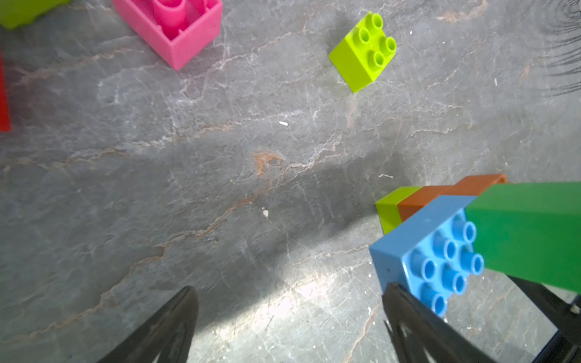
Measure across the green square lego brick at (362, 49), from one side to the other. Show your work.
Physical size ≈ 3.1 cm
Edge pixels: (346, 35), (383, 69)
Size in the image = √((383 − 346)² + (69 − 35)²) = 50 px
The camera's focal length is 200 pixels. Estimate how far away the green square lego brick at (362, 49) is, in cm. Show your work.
Depth = focal length × physical size ÷ size in the image = 200 × 3.1 ÷ 50 = 12.4 cm
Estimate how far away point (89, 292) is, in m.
0.088
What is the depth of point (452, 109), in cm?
19.9
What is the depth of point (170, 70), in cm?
10.3
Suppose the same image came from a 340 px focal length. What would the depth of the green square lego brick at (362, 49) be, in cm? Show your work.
Depth = focal length × physical size ÷ size in the image = 340 × 3.1 ÷ 50 = 21.1 cm
